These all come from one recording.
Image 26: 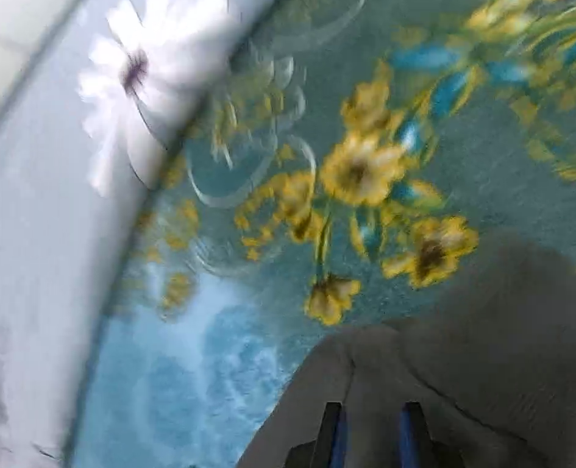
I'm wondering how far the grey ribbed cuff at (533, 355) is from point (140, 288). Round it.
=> 30 centimetres or so.
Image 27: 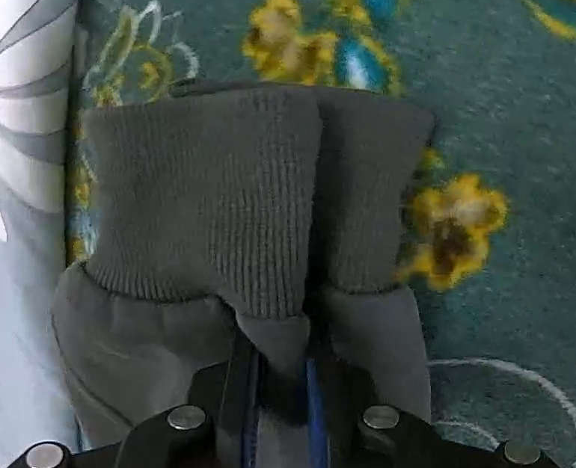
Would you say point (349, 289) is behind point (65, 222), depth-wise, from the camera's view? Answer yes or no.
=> No
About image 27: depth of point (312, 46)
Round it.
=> Maybe 15 centimetres.
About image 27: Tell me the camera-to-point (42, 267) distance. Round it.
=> Approximately 28 centimetres.
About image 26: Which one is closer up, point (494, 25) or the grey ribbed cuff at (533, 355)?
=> It's the grey ribbed cuff at (533, 355).
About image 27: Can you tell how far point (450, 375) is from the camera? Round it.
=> I'd estimate 15 centimetres.
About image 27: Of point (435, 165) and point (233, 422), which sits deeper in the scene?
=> Point (435, 165), it's more distant.
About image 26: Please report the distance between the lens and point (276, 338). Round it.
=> Somewhere near 21 centimetres.
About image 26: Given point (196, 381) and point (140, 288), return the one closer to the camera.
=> Point (196, 381), by the look of it.
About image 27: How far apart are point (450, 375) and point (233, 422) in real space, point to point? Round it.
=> Close to 9 centimetres.
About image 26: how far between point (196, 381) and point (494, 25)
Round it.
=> 30 centimetres or so.
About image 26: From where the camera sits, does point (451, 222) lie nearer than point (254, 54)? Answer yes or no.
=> Yes
